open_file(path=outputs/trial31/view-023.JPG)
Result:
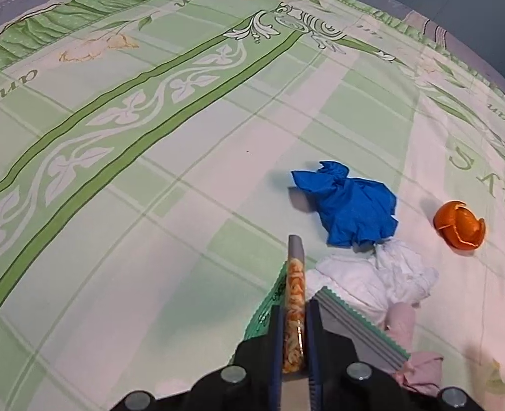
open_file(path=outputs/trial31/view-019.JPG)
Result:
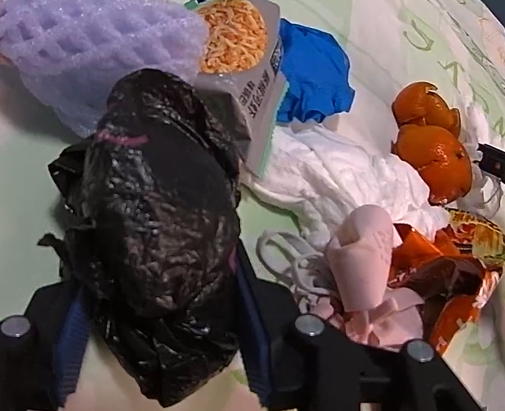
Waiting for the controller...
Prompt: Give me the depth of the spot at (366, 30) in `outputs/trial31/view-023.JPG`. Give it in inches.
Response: Approx. 24.3 in.

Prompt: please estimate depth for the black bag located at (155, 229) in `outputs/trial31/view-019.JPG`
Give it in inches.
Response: Approx. 3.4 in.

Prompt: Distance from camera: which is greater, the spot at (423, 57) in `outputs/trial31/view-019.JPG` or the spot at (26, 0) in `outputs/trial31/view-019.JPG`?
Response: The spot at (423, 57) in `outputs/trial31/view-019.JPG`.

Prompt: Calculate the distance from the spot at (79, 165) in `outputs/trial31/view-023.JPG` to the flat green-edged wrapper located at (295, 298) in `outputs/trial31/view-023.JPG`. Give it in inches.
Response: Approx. 8.9 in.

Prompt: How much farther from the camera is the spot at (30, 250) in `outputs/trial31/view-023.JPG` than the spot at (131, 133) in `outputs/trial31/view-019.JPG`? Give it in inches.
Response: 3.7 in.

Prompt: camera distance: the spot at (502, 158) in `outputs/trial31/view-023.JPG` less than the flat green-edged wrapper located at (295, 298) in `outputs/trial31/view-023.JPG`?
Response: No.

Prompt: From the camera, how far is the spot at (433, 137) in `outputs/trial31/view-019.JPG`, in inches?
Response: Approx. 9.3 in.

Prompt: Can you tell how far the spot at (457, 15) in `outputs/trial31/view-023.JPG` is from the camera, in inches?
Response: Approx. 41.5 in.

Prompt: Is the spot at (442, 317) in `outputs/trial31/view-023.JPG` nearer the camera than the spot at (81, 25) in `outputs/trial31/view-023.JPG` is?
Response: Yes.

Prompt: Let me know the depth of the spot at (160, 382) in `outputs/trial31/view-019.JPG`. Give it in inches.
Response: Approx. 3.8 in.

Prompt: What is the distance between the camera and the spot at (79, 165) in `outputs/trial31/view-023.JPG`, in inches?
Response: Approx. 9.5 in.

